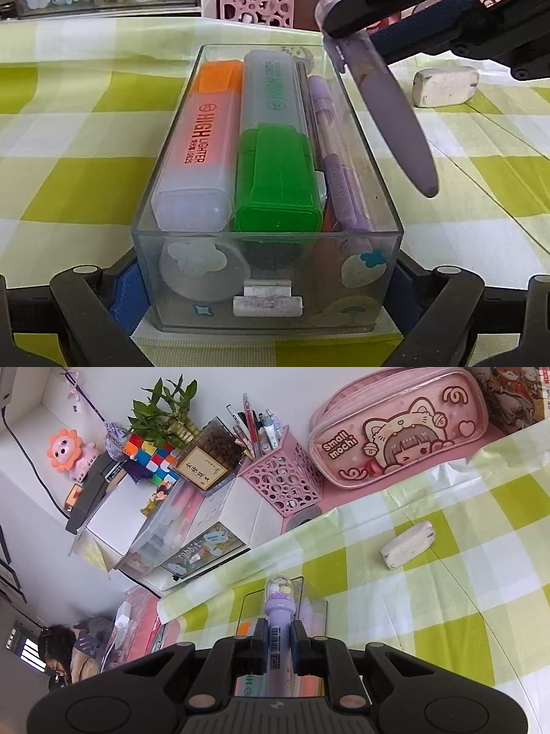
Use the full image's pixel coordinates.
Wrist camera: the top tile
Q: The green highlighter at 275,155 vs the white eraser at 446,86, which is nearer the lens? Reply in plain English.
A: Of the green highlighter at 275,155 and the white eraser at 446,86, the lower depth value goes to the green highlighter.
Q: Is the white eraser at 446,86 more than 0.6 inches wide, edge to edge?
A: Yes.
